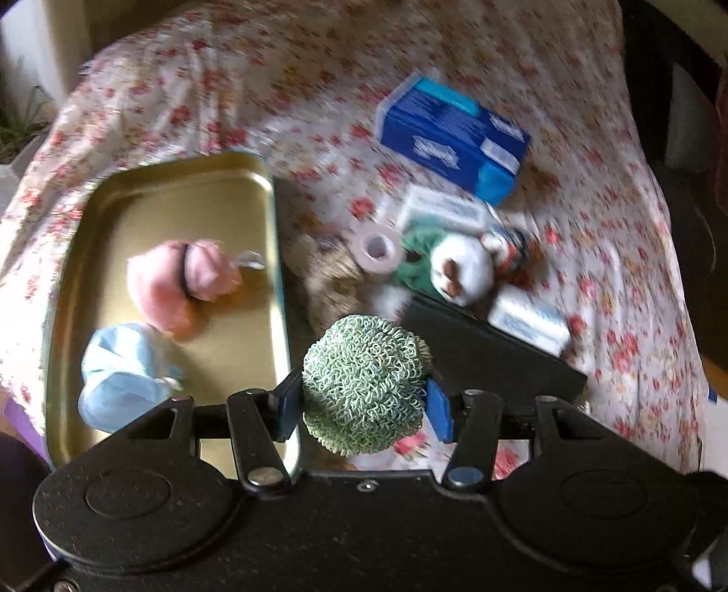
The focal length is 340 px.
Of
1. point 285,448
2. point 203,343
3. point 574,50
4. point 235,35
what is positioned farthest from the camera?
point 574,50

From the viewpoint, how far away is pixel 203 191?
302 millimetres

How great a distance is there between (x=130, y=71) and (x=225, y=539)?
46.1 cm

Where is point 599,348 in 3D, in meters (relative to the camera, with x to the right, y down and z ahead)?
(0.243, 0.054, 0.294)

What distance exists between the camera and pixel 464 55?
50.8cm

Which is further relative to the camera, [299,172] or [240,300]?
[299,172]

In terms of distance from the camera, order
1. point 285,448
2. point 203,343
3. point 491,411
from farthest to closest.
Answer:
point 203,343
point 285,448
point 491,411

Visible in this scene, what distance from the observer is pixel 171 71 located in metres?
0.281

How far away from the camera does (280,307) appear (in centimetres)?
23.1

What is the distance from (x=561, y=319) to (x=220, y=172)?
35.2 cm

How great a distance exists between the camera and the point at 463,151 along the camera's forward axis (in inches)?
12.20

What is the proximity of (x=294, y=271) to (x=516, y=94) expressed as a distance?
0.509 meters

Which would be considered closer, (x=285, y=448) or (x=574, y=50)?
(x=285, y=448)

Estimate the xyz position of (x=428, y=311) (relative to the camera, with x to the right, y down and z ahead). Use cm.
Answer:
(4.4, 1.1, 24.3)

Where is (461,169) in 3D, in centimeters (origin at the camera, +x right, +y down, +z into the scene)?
(9.8, -13.4, 33.1)

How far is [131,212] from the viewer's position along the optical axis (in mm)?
280

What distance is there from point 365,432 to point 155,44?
0.479m

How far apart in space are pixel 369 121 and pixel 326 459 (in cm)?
36.4

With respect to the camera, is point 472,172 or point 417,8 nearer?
point 472,172

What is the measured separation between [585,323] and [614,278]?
0.093 m

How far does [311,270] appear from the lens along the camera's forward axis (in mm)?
275

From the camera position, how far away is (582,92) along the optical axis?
545 mm

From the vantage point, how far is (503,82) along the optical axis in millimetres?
494
